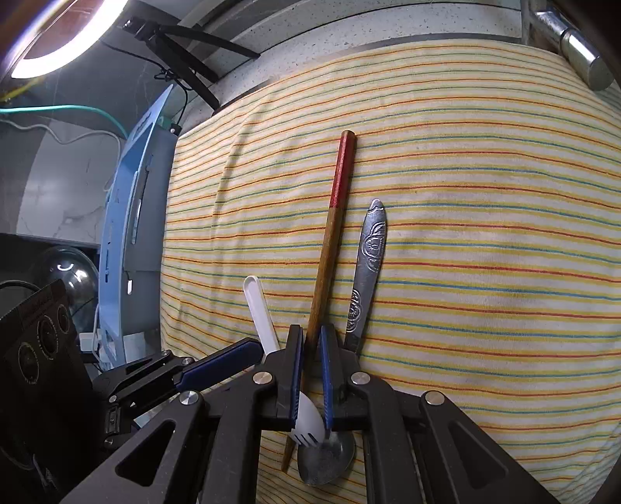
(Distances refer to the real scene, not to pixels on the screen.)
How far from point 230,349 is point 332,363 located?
0.07m

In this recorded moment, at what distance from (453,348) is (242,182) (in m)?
0.17

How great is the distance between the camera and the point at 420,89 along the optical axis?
9.7 cm

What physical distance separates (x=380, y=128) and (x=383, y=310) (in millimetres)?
96

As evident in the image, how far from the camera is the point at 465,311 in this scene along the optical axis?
84 mm

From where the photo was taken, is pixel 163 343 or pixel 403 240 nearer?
pixel 403 240

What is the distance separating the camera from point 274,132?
151mm

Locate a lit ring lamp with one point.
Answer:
[62,35]

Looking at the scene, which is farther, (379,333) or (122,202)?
(122,202)

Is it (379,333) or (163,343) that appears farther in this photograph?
(163,343)

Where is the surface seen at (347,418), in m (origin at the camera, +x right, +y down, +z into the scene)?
(0.011, 0.048, 0.065)

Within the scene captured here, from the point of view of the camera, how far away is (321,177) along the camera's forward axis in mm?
128

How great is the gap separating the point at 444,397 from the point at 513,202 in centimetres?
8.5

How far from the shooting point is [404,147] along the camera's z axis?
10.3cm

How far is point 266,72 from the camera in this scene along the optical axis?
22.7cm

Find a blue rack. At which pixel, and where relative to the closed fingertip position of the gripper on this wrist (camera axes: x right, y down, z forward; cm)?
(128, 216), offset (-19.1, -9.1, 6.1)

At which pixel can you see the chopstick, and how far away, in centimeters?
[330,240], 11.8 centimeters

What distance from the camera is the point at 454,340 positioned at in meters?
0.09

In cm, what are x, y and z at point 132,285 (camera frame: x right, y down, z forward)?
(-19.0, 1.8, 20.2)

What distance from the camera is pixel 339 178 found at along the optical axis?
0.382ft
